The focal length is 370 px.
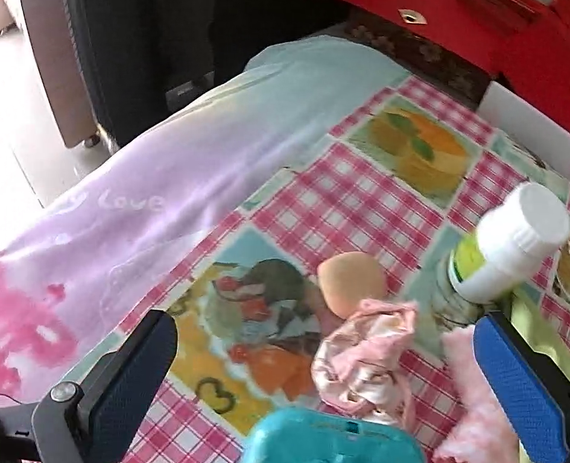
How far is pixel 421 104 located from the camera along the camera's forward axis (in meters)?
0.391

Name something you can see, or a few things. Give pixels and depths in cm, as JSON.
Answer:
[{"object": "white bottle", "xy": [506, 243], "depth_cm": 21.1}, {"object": "fuzzy pink cloth", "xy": [476, 418], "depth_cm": 19.1}, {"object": "peach sponge", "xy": [352, 279], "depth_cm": 25.6}, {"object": "purple towel", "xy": [114, 219], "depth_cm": 27.4}]

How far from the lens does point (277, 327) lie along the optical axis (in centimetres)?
24.5

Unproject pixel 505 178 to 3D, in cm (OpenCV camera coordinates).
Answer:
(23.6, -5.5, 34.4)

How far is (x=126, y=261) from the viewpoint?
0.257 metres

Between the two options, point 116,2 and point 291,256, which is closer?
point 291,256

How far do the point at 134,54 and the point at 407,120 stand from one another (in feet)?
1.401

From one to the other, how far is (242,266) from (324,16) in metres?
0.585

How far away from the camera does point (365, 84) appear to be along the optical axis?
0.398 metres

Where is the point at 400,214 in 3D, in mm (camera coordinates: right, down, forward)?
(99, -14, 308)

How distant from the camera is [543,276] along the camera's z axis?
28.7 cm

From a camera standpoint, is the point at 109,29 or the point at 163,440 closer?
the point at 163,440

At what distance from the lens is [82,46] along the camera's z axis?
447mm

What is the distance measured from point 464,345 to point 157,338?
0.710 feet

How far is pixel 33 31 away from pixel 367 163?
727mm

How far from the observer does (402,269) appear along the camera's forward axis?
0.281 m

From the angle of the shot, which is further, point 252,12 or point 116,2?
point 252,12

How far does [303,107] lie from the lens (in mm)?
363
